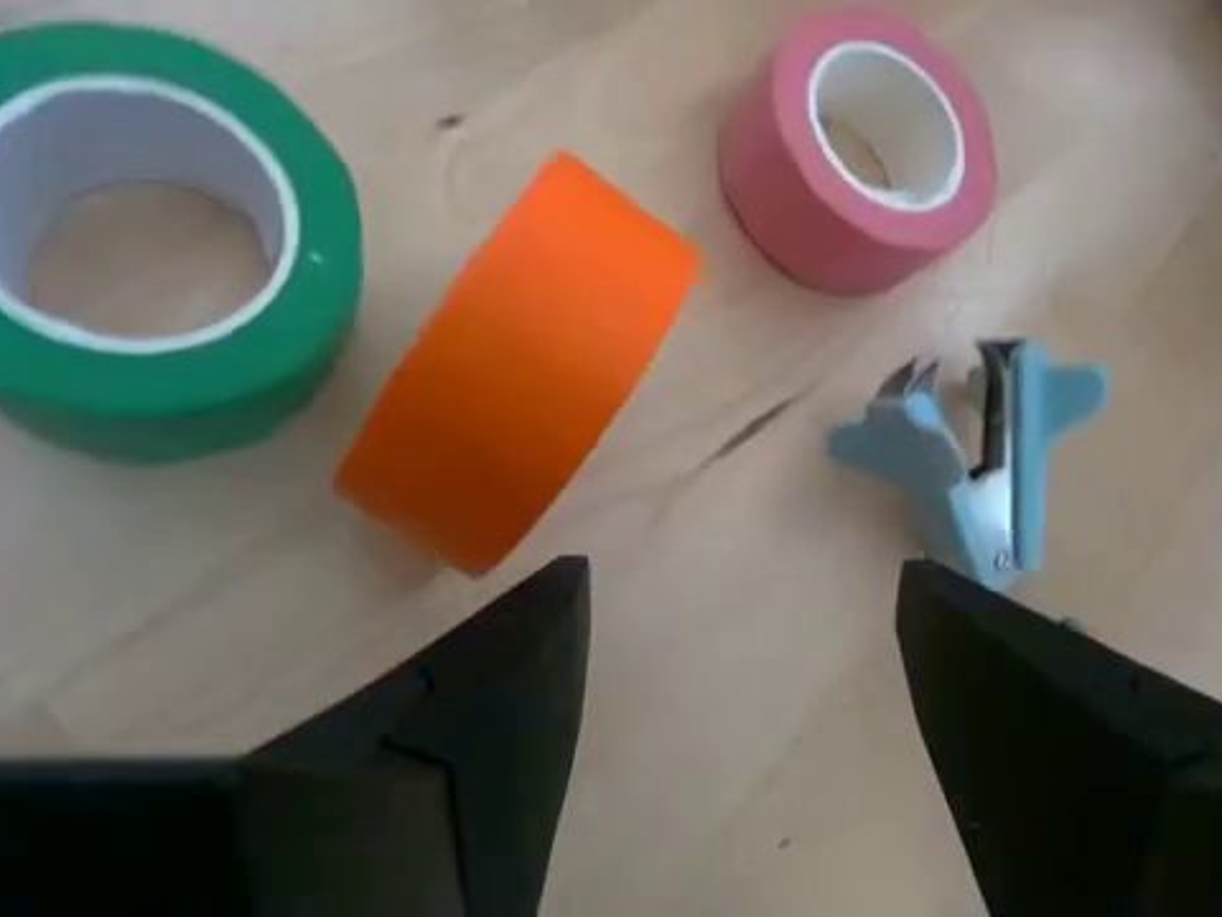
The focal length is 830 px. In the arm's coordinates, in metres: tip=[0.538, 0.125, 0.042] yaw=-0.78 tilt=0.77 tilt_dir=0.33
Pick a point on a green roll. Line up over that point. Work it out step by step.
Green roll: pixel (64, 110)
Spot straight below the gripper: (623, 637)
Offset right in the picture ≈ -0.096 m
Offset up in the picture ≈ 0.067 m
Picture right, in the arm's axes = (cos(yaw), sin(yaw)) = (cos(-0.78), sin(-0.78)) = (0.711, -0.703)
Picture up, in the arm's axes = (-sin(yaw), cos(yaw)) = (0.703, 0.711)
Move = offset right · picture right + offset up · picture up = -0.096 · (0.711, -0.703) + 0.067 · (0.703, 0.711) = (-0.021, 0.115) m
Goal = tip + move = (0.538, 0.125) + (-0.021, 0.115) = (0.517, 0.240) m
Distance to move = √((-0.021)² + 0.115²) = 0.117 m
Lined up to begin with (within 0.02 m)? 0.117 ≥ 0.02, so no
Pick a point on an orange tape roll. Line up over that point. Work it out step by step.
Orange tape roll: pixel (512, 383)
Spot straight below the gripper: (623, 637)
Offset right in the picture ≈ -0.035 m
Offset up in the picture ≈ 0.023 m
Picture right, in the arm's axes = (cos(yaw), sin(yaw)) = (cos(-0.78), sin(-0.78)) = (0.711, -0.703)
Picture up, in the arm's axes = (-sin(yaw), cos(yaw)) = (0.703, 0.711)
Move = offset right · picture right + offset up · picture up = -0.035 · (0.711, -0.703) + 0.023 · (0.703, 0.711) = (-0.009, 0.041) m
Goal = tip + move = (0.538, 0.125) + (-0.009, 0.041) = (0.529, 0.166) m
Distance to move = √((-0.009)² + 0.041²) = 0.042 m
Lined up to begin with (within 0.02 m)? 0.042 ≥ 0.02, so no
